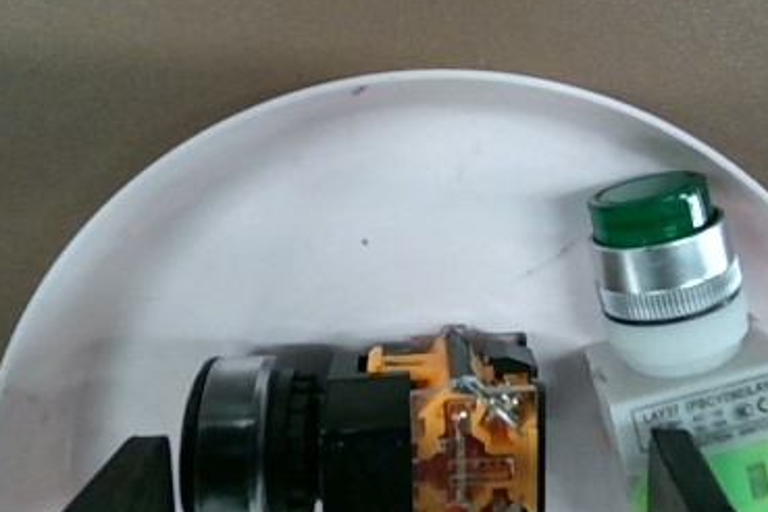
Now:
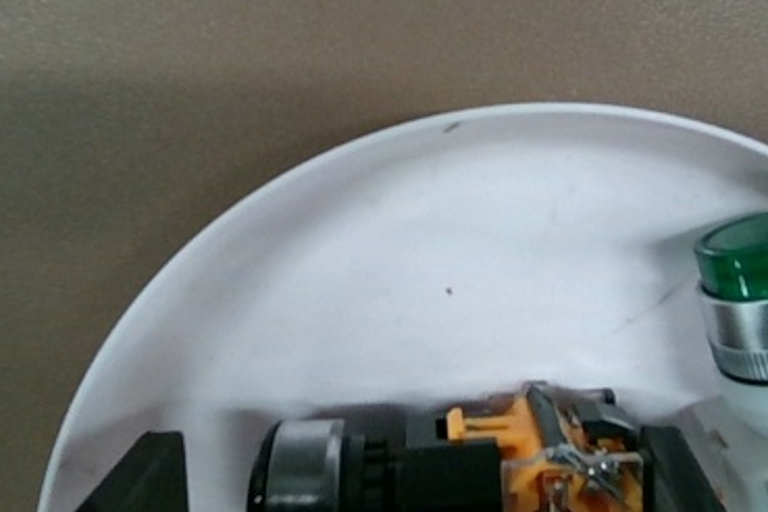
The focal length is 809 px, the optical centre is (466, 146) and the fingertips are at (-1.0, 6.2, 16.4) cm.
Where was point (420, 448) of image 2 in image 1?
[340, 379]
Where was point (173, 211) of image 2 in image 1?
[113, 164]
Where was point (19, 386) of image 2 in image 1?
out of view
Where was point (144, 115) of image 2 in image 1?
[85, 75]
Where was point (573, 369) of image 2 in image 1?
[486, 313]
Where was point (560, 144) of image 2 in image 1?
[468, 108]
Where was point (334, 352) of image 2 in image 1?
[262, 295]
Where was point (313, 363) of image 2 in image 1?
[243, 304]
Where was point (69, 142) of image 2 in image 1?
[16, 99]
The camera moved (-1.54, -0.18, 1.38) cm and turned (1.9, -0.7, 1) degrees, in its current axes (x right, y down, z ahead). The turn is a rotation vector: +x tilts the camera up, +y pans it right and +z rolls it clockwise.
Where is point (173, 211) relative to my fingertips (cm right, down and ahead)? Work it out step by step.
Same point in image 1: (113, 164)
Lens distortion: small
Corrected for the turn = (113, 164) rotated by (-1.9, 0.7, -1) degrees = (125, 197)
Shift in x = 125 - 173 = -48 px
Pixels from centre = 125 - 466 = -341 px
Depth = (focal length · move right - pixels from centre · move ahead) / shift = (809 · (-1.54) - (-341) · 1.38) / (-48) = (-1245.86 - (-470.58)) / (-48) = -775.28 / (-48) = 16.2 cm
Right of the camera = (x - centre x) · depth / focal length = (173 - 466) · 16.2 / 809 = -5.9 cm
Down from the camera = (y - centre y) · depth / focal length = (211 - 146) · 16.2 / 809 = 1.3 cm
From the fingertips = (right, down, depth) - fingertips = (-5.9, 1.3, 16.2) - (-1.0, 6.2, 16.4) = (-4.9, -4.9, -0.2) cm
Between the fingers? no
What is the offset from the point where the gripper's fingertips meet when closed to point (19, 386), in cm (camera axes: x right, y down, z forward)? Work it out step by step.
Same point in image 1: out of view, so can't triangulate
Estimated depth ≈ 15.7 cm
Right of the camera = (x - centre x) · depth / focal length = (19 - 466) · 15.7 / 809 = -8.7 cm
Down from the camera = (y - centre y) · depth / focal length = (386 - 146) · 15.7 / 809 = 4.7 cm
From the fingertips = (right, down, depth) - fingertips = (-8.7, 4.7, 15.7) - (-1.0, 6.2, 16.4) = (-7.7, -1.5, -0.7) cm
Between the fingers? no
